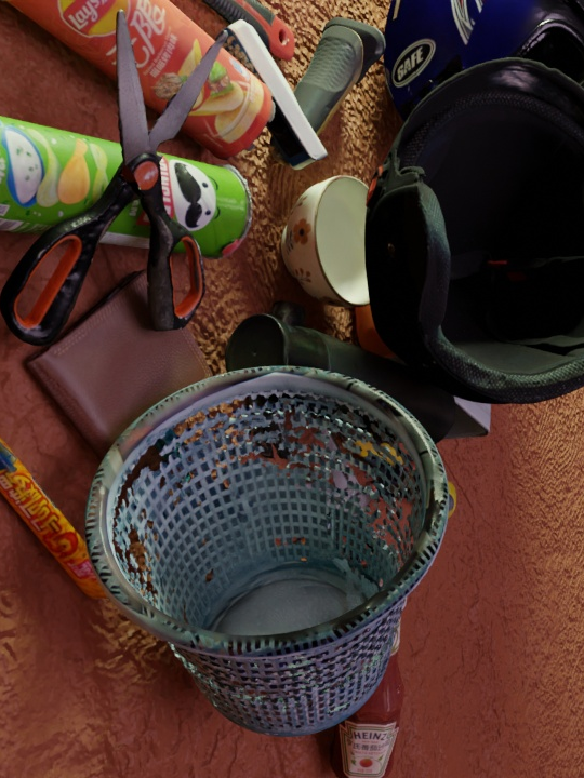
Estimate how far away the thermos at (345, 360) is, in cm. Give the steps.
Edge pixels: (229, 336), (459, 412)
Actual size across the line of sight ≈ 20.0 cm
Size in pixels = √((459 − 229)² + (412 − 336)²) = 242 px
Focal length ≈ 990 px
Distance from the camera = focal length × actual size / size in pixels = 990 × 20.0 / 242 = 81.8 cm
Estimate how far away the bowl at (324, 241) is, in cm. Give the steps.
Edge pixels: (335, 175), (338, 305)
Actual size across the line of sight ≈ 11.4 cm
Size in pixels = √((338 − 335)² + (305 − 175)²) = 130 px
Distance from the camera = focal length × actual size / size in pixels = 990 × 11.4 / 130 = 86.8 cm
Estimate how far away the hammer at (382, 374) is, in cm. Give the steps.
Edge pixels: (228, 339), (482, 424)
Actual size across the line of sight ≈ 25.0 cm
Size in pixels = √((482 − 228)² + (424 − 339)²) = 268 px
Distance from the camera = focal length × actual size / size in pixels = 990 × 25.0 / 268 = 92.4 cm
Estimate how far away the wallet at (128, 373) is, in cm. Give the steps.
Edge pixels: (69, 420), (187, 329)
Actual size across the line of sight ≈ 10.5 cm
Size in pixels = √((187 − 69)² + (420 − 329)²) = 149 px
Distance from the camera = focal length × actual size / size in pixels = 990 × 10.5 / 149 = 69.8 cm
